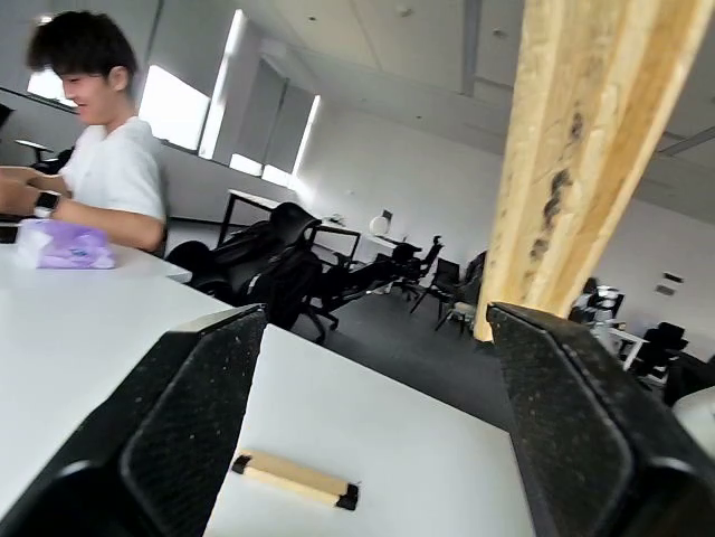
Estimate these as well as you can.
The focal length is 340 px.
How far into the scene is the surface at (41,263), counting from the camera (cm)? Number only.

57.4

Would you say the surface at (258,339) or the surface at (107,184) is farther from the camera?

surface at (107,184)

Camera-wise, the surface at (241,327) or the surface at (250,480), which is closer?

surface at (241,327)

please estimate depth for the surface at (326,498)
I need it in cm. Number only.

33.0

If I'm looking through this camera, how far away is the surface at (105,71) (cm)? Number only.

80.5

